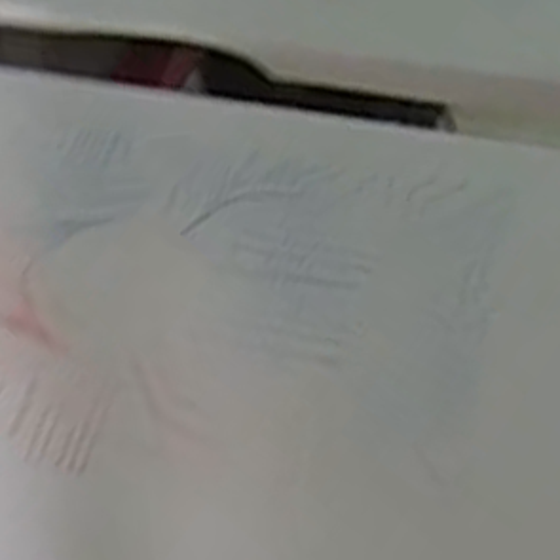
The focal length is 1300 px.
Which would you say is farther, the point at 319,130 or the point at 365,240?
the point at 319,130

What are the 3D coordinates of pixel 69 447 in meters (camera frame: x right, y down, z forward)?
(-0.119, 0.094, 0.735)

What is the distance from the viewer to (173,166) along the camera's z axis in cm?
89.9

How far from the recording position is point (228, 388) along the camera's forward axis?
76.3 cm

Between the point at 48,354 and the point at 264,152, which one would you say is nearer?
the point at 48,354

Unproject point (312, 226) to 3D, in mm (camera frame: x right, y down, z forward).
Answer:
(21, -35, 855)

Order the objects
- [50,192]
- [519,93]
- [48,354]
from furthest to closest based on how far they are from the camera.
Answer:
[519,93], [50,192], [48,354]

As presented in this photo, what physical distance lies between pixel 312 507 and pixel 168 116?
334 mm

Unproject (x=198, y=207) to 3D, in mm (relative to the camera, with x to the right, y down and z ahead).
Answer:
(-55, -49, 881)

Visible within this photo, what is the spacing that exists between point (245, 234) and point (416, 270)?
11.7cm

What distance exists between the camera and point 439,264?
832 mm

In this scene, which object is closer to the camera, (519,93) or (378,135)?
(378,135)

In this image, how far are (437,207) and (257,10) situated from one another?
0.817ft

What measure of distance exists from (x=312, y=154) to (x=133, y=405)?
0.806 ft

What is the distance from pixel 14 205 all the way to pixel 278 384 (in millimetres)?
225

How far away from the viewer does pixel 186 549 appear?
692 mm

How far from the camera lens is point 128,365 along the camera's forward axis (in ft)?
2.549

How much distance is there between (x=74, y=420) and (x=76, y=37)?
396 mm

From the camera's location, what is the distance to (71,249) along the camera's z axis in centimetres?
83.9

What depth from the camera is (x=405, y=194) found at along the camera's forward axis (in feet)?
2.834

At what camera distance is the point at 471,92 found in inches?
40.24

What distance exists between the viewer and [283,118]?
3.081ft

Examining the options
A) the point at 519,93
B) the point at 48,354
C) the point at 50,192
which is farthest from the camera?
the point at 519,93
